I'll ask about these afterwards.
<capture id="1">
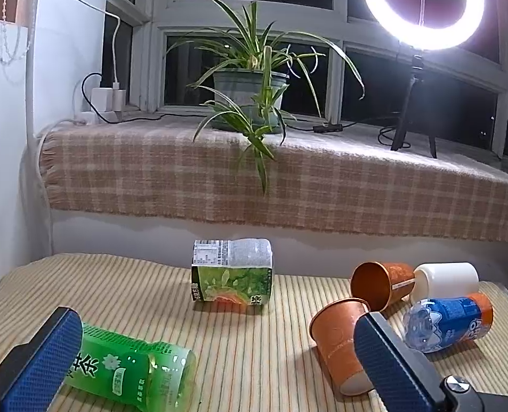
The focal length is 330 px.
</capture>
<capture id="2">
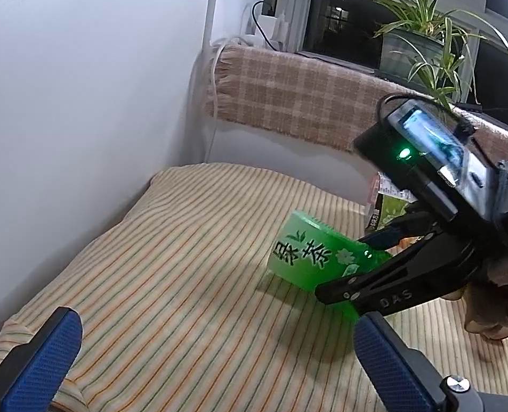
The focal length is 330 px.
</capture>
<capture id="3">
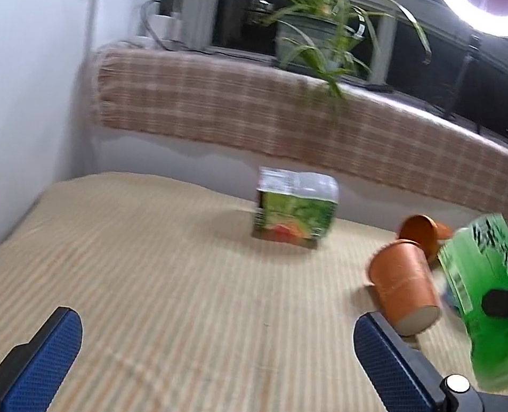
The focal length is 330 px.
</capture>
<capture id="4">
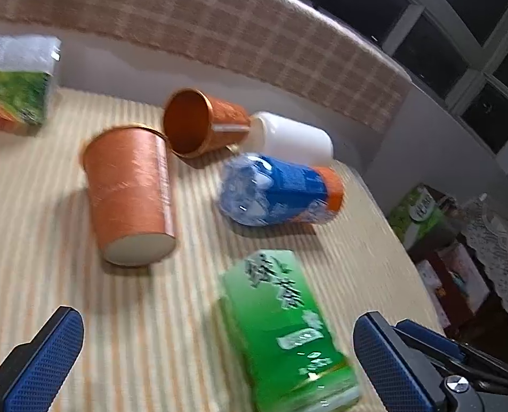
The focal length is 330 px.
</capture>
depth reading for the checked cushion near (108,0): 0.31 m
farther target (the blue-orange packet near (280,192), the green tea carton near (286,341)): the blue-orange packet
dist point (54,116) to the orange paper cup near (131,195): 0.18 m
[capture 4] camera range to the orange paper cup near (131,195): 0.20 m
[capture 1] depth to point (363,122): 1.25 m
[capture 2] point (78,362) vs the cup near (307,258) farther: the cup near (307,258)
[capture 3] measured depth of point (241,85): 0.48 m
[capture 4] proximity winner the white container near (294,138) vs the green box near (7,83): the green box
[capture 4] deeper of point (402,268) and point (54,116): point (402,268)
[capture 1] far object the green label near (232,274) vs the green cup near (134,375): the green label
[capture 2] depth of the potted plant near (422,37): 0.51 m
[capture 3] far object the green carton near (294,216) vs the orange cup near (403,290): the green carton
